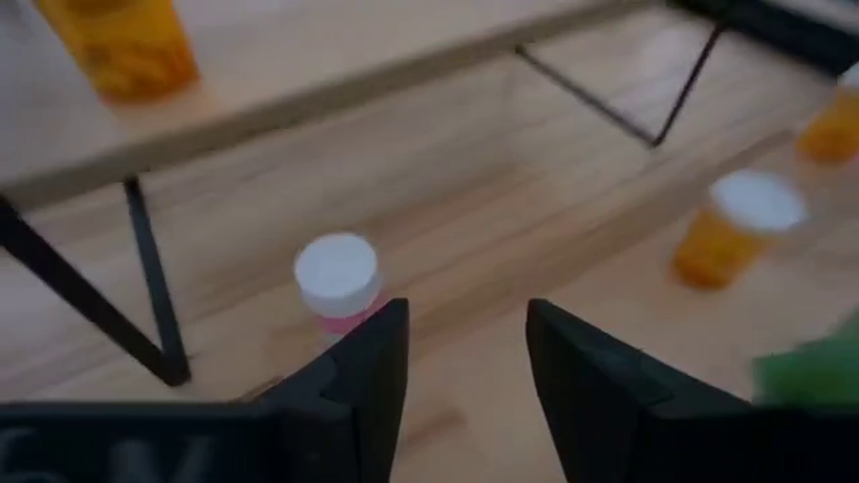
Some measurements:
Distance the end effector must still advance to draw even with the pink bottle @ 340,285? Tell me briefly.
Roughly 3.3 in ahead of the tips.

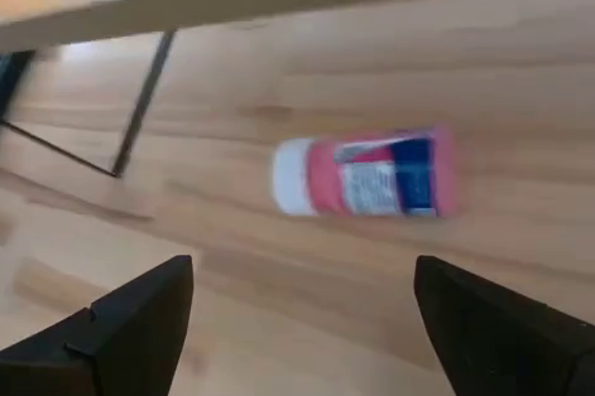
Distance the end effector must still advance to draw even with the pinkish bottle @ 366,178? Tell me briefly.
Roughly 3.0 in ahead of the tips.

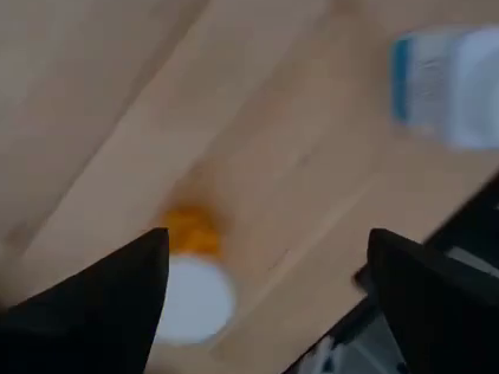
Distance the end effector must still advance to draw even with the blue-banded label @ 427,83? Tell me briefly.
Roughly 3.2 in ahead of the tips.

